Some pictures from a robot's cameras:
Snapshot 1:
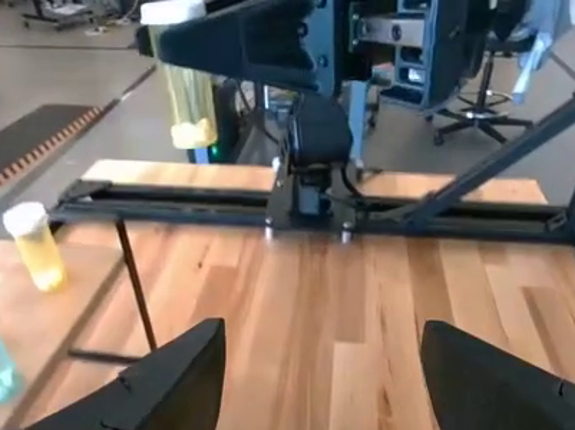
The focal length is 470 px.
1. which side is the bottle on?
Left.
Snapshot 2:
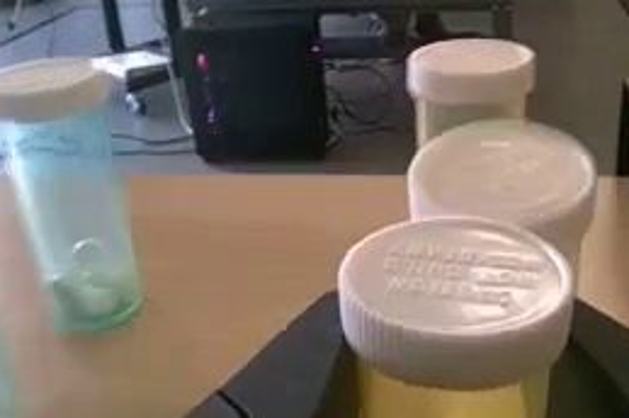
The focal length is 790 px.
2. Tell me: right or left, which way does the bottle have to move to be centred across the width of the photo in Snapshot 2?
Right.
